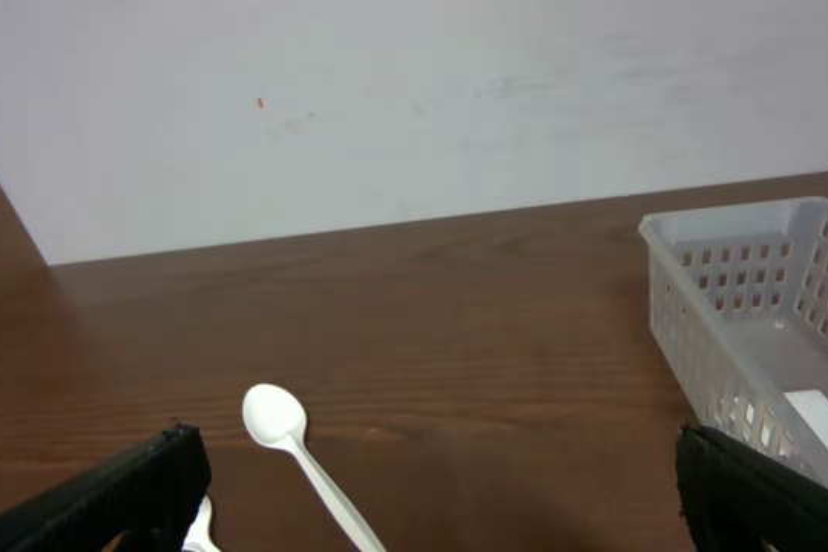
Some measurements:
### How far ahead, along the approach direction, is the white basket located at <788, 301> from the gripper fingers (cm)? Return JSON.
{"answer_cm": 24.4}

### Question for the scene: gripper goes 10 centimeters ahead in its facing direction — is the white spoon located at <273, 414> still beyond it? Return JSON.
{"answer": true}

